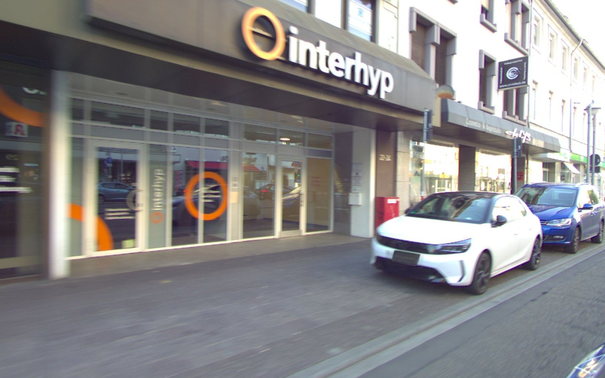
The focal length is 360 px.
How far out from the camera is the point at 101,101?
7076 millimetres

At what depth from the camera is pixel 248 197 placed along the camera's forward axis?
13.3 meters

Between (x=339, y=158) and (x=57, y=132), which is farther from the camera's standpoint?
(x=339, y=158)

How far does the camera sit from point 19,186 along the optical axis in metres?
5.02

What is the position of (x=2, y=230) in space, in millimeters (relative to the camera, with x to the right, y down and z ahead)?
(-4742, 637, 5655)

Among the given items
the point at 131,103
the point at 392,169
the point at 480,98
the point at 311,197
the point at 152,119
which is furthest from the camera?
the point at 480,98

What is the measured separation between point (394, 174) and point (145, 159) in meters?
6.91

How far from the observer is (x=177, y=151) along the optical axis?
1127 cm

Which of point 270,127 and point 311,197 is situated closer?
point 270,127

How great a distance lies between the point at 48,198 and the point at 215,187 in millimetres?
4196

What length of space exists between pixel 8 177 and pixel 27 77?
1516mm

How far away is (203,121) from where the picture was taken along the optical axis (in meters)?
8.37

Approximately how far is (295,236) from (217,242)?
2.30 meters

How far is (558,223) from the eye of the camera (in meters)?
8.90

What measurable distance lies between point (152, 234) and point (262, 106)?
350cm

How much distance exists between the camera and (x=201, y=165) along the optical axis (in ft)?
27.2

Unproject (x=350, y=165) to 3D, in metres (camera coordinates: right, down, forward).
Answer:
(1.44, -0.68, 10.84)

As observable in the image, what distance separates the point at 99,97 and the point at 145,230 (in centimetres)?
267

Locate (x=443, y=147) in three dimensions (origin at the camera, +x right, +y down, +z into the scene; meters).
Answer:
(5.24, -1.49, 13.71)

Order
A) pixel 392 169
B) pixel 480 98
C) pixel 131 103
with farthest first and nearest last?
pixel 480 98
pixel 392 169
pixel 131 103

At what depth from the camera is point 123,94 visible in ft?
22.9

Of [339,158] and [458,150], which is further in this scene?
[458,150]

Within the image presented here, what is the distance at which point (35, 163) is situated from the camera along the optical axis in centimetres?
542
